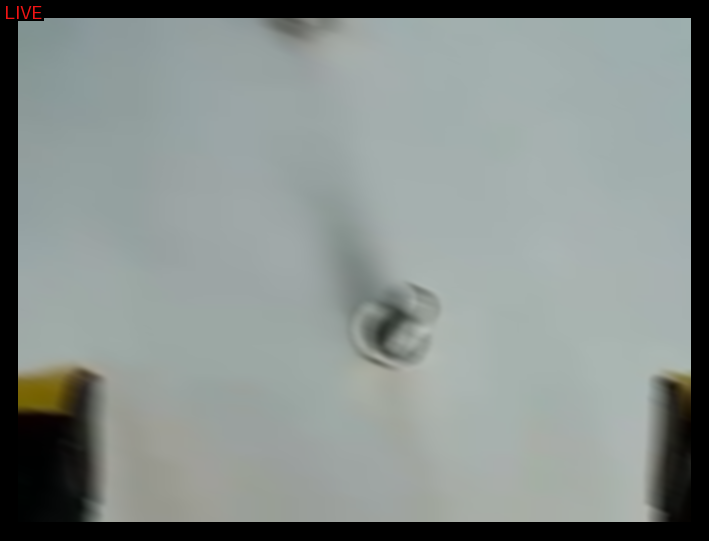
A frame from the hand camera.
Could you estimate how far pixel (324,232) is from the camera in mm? 175 mm
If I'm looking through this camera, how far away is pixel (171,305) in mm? 166 mm
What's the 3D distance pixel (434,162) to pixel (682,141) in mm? 125 mm
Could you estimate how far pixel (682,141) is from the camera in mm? 192 mm
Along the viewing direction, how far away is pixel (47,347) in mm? 159 mm
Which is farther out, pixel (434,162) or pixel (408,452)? Pixel (434,162)
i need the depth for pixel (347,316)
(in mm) 167 mm
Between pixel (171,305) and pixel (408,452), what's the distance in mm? 93 mm
